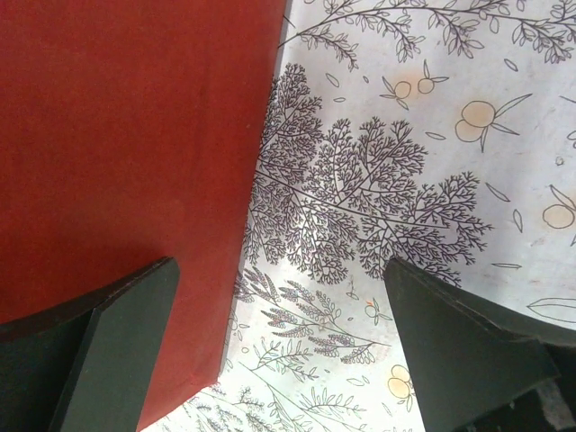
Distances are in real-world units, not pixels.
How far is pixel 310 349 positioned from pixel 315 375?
0.57 inches

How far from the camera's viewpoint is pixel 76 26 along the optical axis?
8.5cm

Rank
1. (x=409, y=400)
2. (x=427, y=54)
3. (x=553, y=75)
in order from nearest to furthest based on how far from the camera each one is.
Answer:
1. (x=553, y=75)
2. (x=427, y=54)
3. (x=409, y=400)

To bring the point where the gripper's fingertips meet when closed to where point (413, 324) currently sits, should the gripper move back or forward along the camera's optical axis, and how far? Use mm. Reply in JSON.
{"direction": "back", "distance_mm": 28}

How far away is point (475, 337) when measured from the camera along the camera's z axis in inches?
3.21

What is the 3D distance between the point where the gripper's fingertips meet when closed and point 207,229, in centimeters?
4.2

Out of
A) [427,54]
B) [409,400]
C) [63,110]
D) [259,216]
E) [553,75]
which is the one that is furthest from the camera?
[259,216]

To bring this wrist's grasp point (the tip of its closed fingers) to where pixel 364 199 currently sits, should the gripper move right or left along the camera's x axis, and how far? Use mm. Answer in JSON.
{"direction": "right", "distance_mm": 37}

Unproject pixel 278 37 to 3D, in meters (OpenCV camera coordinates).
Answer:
(-0.006, -0.088, 0.166)

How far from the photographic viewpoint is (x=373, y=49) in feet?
0.470

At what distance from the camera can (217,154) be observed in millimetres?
152

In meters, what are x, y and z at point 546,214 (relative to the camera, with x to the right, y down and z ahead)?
(0.086, -0.002, 0.116)

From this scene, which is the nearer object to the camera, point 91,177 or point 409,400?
point 91,177

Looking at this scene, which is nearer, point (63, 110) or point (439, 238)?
point (63, 110)

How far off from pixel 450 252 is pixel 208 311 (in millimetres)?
130

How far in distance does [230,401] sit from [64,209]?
0.187 metres

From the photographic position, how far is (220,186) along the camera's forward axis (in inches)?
6.43

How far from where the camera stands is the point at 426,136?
136mm

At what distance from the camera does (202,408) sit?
0.839ft

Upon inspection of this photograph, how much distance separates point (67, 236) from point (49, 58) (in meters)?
0.048

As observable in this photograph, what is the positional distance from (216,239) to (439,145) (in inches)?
4.37

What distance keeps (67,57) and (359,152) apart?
11.0cm

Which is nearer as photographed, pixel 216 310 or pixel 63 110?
pixel 63 110

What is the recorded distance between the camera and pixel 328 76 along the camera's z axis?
0.515ft

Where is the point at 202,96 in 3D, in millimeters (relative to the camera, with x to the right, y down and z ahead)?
(-33, -47, 132)

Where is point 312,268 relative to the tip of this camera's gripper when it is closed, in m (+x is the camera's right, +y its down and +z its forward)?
(0.015, 0.006, 0.028)

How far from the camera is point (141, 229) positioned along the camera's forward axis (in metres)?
0.127
